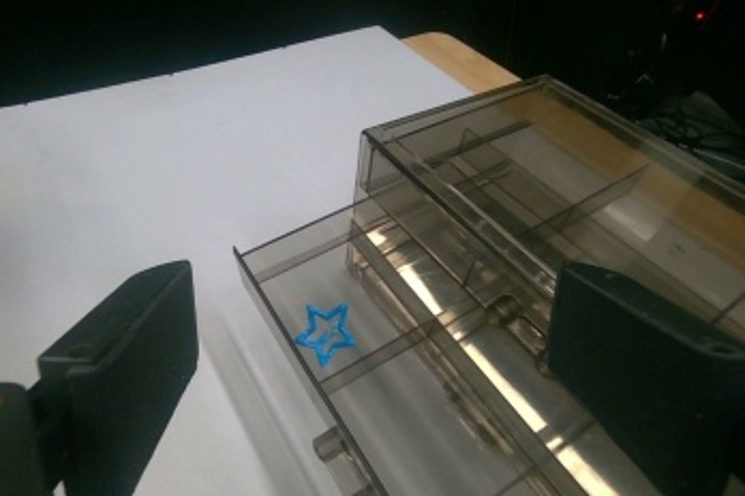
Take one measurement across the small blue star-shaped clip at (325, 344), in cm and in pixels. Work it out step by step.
True span ≈ 3.1 cm
Edge pixels: (325, 313), (325, 366)
Span in the image = 366 − 313 = 53 px
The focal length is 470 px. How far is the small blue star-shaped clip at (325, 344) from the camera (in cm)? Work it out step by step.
Depth = focal length × true span ÷ span in the image = 470 × 3.1 ÷ 53 = 27.5 cm
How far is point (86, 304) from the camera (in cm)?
27.8
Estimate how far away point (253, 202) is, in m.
0.345
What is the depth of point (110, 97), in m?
0.426
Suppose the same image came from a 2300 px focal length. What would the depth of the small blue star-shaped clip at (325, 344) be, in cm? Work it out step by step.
Depth = focal length × true span ÷ span in the image = 2300 × 3.1 ÷ 53 = 134.5 cm
